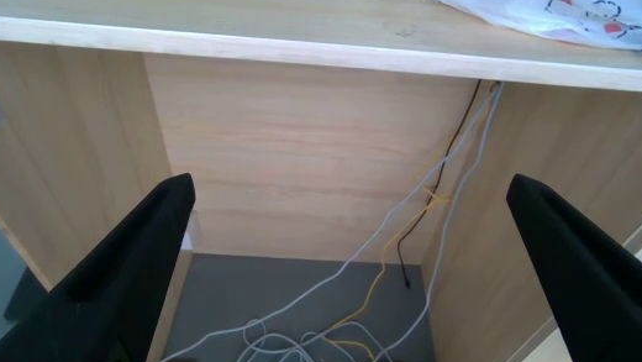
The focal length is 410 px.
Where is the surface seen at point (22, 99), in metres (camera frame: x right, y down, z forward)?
(-0.358, -0.097, 0.512)

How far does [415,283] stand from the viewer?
1280mm

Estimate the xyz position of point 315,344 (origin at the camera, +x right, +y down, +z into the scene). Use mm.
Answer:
(-14, 452, 1139)

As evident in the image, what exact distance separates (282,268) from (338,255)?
18.3cm

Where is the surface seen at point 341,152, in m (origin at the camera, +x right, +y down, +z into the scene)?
(0.051, -0.068, 1.025)

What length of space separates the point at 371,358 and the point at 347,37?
100.8 cm

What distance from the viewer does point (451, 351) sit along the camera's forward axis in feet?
3.381

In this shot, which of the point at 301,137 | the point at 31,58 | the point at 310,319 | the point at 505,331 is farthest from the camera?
the point at 310,319

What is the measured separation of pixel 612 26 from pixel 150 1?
0.364 metres

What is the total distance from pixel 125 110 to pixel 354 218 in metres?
0.655

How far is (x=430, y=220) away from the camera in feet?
3.858

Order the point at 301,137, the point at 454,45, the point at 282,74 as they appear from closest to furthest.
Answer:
the point at 454,45 < the point at 282,74 < the point at 301,137

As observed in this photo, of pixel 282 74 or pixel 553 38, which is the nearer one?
pixel 553 38

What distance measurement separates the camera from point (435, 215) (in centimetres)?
116.2

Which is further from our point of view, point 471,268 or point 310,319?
point 310,319

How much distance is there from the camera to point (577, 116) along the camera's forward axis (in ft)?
2.071

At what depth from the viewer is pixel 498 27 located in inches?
13.86

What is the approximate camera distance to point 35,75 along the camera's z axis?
536 millimetres

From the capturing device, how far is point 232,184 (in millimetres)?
1100

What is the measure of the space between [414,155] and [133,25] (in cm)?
81.3

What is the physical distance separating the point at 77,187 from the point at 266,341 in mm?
697

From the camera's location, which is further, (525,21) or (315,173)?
(315,173)

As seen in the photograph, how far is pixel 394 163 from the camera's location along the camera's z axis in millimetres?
1047
